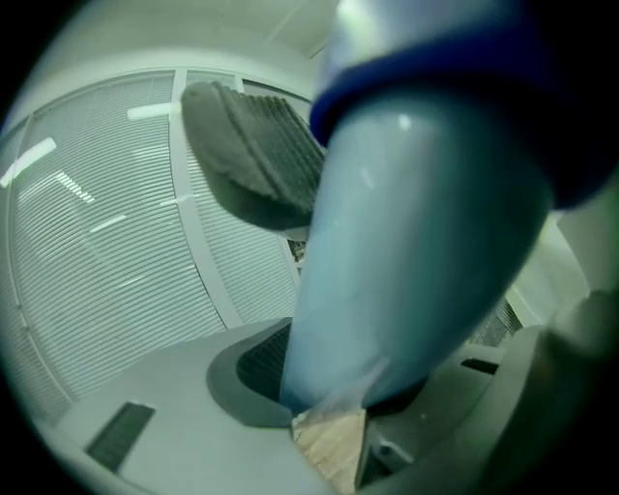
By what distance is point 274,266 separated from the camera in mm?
951

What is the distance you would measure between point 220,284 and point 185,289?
0.19 m

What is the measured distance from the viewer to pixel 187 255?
61.3 centimetres

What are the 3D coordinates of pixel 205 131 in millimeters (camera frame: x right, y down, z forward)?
(-69, -74, 66)

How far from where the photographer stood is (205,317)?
0.64 meters

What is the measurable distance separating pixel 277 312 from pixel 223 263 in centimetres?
47.7

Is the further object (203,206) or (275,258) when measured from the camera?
(275,258)

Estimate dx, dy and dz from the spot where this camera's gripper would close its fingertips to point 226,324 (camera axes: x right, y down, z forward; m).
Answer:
(-0.493, 0.382, 0.594)

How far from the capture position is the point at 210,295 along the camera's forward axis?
67.0 centimetres

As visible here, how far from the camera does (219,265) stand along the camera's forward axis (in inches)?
28.33

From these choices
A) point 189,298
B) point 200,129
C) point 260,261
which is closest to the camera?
point 200,129

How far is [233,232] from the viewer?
0.79 meters

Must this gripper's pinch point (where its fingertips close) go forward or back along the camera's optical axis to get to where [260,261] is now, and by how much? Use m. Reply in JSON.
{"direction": "forward", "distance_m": 0.780}

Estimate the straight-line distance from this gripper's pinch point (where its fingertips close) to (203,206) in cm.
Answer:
87.5

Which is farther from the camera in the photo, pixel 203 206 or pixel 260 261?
pixel 260 261

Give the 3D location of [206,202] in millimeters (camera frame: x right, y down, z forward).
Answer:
(-587, -251, 687)

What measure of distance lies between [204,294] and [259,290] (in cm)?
32.3

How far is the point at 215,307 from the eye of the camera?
0.68 metres

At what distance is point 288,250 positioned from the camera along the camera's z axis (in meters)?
1.03

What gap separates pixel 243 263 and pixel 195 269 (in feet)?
0.87

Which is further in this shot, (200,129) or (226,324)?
(226,324)

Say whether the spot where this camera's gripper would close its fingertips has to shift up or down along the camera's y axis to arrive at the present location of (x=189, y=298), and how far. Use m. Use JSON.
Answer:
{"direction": "down", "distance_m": 0.207}

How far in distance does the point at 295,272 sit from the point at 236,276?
0.42 meters

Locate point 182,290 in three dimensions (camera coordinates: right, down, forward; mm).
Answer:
(-661, 218, 582)

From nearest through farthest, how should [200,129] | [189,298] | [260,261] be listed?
[200,129]
[189,298]
[260,261]

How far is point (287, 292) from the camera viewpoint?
1003 mm

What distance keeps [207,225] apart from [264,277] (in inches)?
18.04
